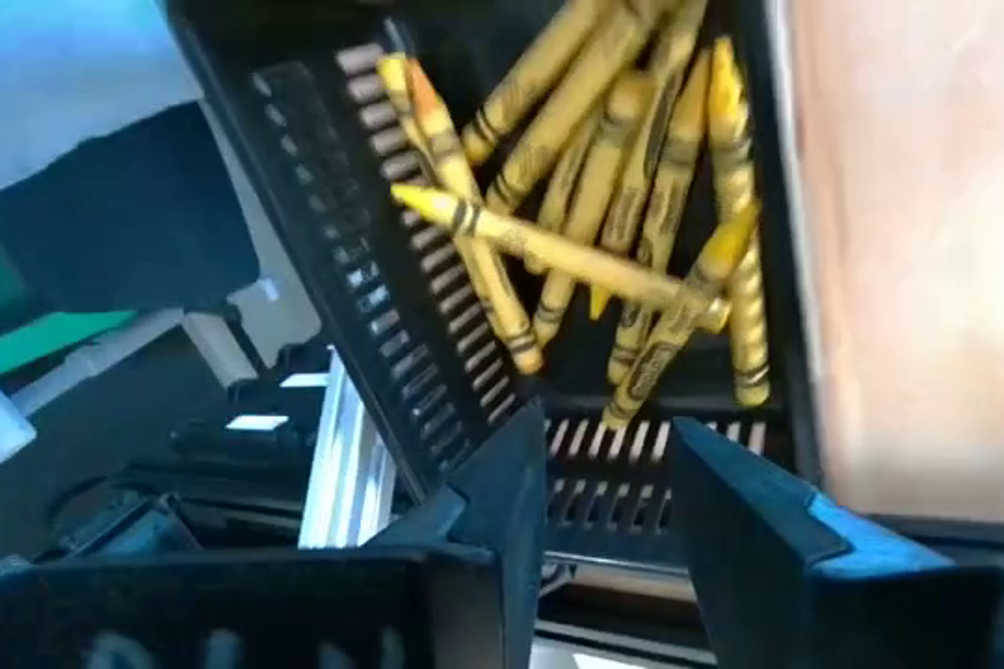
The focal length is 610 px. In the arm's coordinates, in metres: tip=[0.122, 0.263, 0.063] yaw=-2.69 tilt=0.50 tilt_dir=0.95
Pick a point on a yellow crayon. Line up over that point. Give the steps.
Yellow crayon: pixel (685, 136)
Going straight down, the gripper lands at: (705, 297)
Error right in the image ≈ -0.010 m
Error up in the image ≈ 0.038 m
Image right, in the arm's axes = (cos(yaw), sin(yaw)) = (cos(-2.69), sin(-2.69)) = (-0.900, -0.436)
Image up, in the arm's axes = (-sin(yaw), cos(yaw)) = (0.436, -0.900)
Move = error right × image right + error up × image up = -0.010 × (-0.900, -0.436) + 0.038 × (0.436, -0.900) = (0.026, -0.030) m
Target = tip + move = (0.122, 0.263) + (0.026, -0.030) = (0.148, 0.233) m
Distance to move = √(0.026² + (-0.030)²) = 0.040 m
Lined up already (within 0.02 m)? 0.040 ≥ 0.02, so no
